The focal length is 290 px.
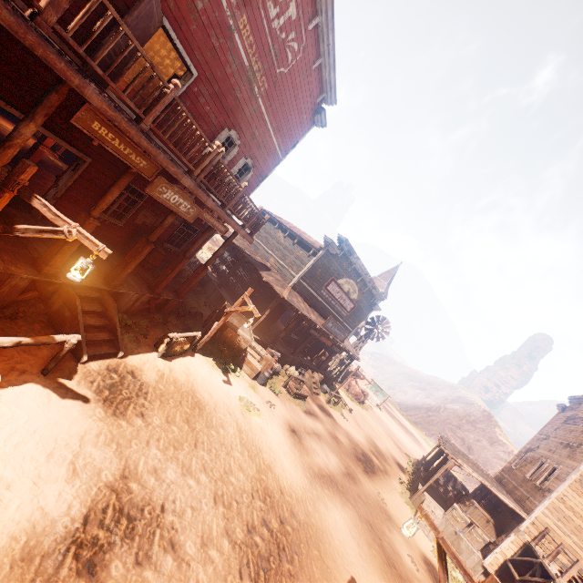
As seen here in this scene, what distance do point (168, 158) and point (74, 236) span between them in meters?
2.84

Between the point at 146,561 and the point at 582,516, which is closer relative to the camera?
the point at 146,561

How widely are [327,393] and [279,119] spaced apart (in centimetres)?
1890

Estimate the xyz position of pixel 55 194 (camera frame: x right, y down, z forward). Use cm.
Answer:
(-673, -276, 830)

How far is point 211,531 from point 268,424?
558cm

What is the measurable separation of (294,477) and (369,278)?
1541cm

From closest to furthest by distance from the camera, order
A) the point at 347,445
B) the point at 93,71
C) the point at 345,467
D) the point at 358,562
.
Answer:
1. the point at 93,71
2. the point at 358,562
3. the point at 345,467
4. the point at 347,445

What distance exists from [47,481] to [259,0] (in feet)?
41.6

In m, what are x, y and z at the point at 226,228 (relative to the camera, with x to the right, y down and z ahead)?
(-2.26, -2.20, 10.13)

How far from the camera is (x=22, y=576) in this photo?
348cm

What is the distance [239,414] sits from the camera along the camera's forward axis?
406 inches

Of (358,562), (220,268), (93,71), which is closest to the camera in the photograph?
(93,71)

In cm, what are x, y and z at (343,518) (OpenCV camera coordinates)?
(180, 783, 1004)

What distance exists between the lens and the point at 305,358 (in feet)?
73.2

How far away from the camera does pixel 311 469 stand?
11.1 m

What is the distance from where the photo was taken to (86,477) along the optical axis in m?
4.88

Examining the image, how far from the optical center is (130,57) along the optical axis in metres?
7.19

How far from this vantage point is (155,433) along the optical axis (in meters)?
6.77

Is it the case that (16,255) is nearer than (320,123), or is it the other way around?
(16,255)

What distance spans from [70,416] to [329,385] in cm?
2140

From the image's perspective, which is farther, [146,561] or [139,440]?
[139,440]

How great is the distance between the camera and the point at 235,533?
20.5 feet

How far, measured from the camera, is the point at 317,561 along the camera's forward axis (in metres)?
7.42
